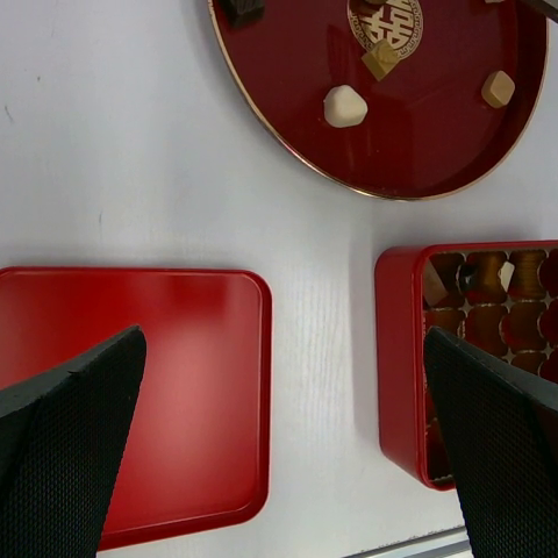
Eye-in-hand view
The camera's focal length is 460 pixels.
Query: In an unaltered print of this photo, which half, right or left, should you tell a friend to check for the part of the red box near (546, 310)?
Result: right
Query: Which sideways direction, left or right, would bring the gripper nearer to the red lid near (195, 462) as the camera sees it?
Result: left
